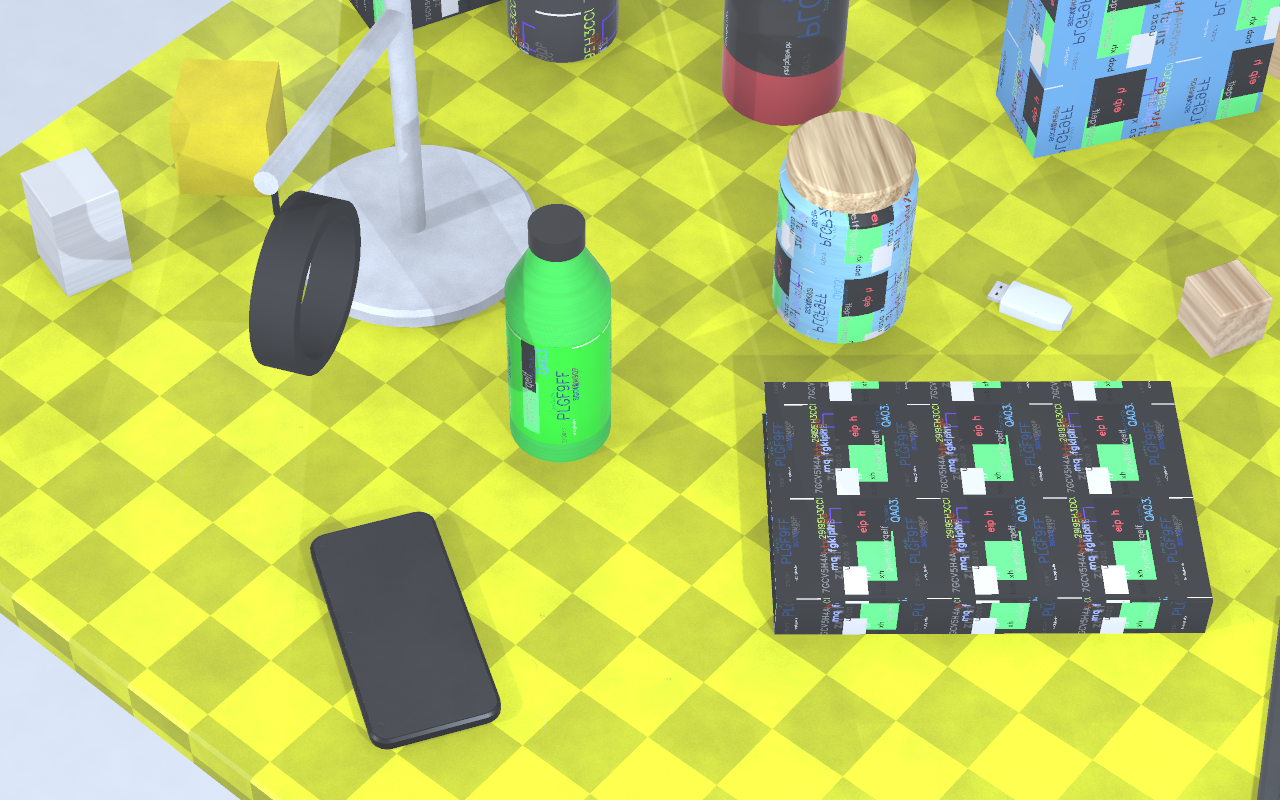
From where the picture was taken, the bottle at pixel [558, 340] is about one hundred forty-two centimetres away.
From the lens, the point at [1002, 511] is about one hundred forty-three centimetres away.
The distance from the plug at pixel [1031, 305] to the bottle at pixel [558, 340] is thirty-one centimetres.
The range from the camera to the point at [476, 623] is one hundred forty-one centimetres.
